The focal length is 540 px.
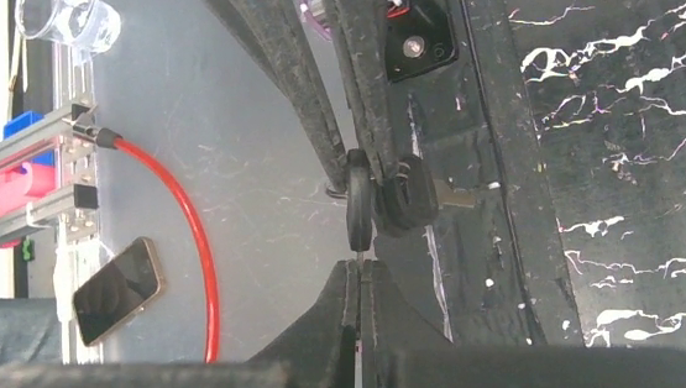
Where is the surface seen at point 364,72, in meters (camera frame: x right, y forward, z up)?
(0.004, 0.109, 0.025)

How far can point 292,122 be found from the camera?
540 mm

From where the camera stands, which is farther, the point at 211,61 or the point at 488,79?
the point at 211,61

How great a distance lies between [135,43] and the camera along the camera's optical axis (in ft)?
2.28

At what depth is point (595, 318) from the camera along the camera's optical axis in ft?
1.22

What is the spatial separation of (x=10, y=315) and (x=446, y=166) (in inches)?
29.04

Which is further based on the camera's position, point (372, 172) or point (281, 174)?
point (281, 174)

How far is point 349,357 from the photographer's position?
8.1cm

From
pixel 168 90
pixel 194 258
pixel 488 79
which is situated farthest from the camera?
pixel 168 90

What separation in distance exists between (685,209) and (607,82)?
0.350 feet

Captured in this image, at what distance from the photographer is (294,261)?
1.697 feet

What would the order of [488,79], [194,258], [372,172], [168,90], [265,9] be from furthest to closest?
[168,90]
[194,258]
[488,79]
[372,172]
[265,9]

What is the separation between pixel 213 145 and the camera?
0.60 m

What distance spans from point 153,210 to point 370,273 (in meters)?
0.56

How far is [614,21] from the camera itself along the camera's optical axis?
390 millimetres

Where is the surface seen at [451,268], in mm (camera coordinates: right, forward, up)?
(89, 434, -61)

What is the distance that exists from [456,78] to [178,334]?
1.298ft

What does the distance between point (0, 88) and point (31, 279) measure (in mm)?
848

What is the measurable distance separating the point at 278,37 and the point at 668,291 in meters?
0.35

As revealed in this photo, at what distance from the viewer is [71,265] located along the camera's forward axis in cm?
70.1

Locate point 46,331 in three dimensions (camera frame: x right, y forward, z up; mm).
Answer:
(-463, 853, -216)

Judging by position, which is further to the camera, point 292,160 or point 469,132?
point 292,160

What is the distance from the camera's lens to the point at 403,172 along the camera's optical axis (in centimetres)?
12.8
